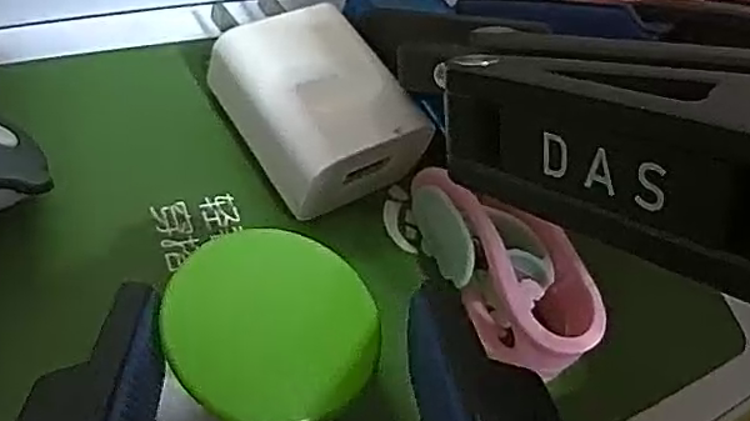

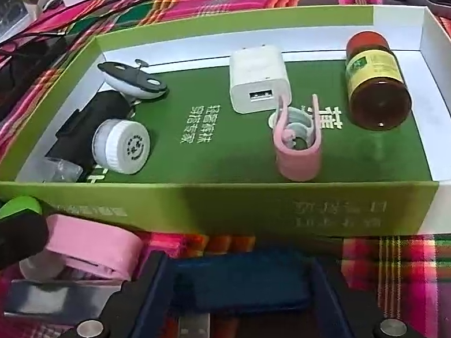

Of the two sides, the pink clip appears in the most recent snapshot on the left.
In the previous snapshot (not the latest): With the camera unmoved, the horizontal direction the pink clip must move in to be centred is left.
